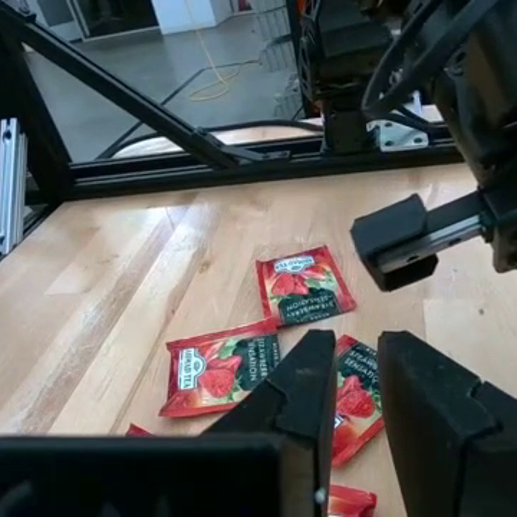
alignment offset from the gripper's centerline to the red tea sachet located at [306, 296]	left by 1.4 centimeters, then down by 8.9 centimeters
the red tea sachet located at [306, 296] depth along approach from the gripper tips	21.3 centimeters
